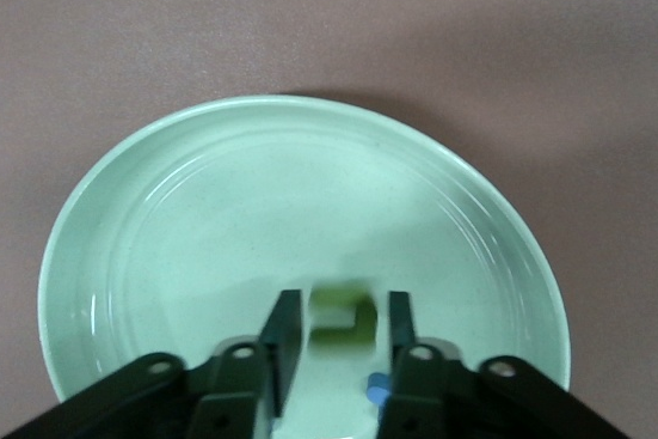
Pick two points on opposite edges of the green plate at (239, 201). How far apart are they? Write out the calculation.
True span ≈ 18.3 cm
Edges: (44, 264), (550, 272)
Span in pixels = √((550 - 44)² + (272 - 264)²) = 506 px
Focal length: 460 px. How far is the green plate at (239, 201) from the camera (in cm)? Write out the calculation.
Depth = focal length · true span / span in pixels = 460 · 18.3 / 506 = 16.6 cm
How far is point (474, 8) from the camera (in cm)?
16.3
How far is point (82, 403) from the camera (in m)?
0.10
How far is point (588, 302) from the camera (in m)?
0.18
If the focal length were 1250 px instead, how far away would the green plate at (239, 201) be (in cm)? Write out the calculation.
Depth = focal length · true span / span in pixels = 1250 · 18.3 / 506 = 45.2 cm
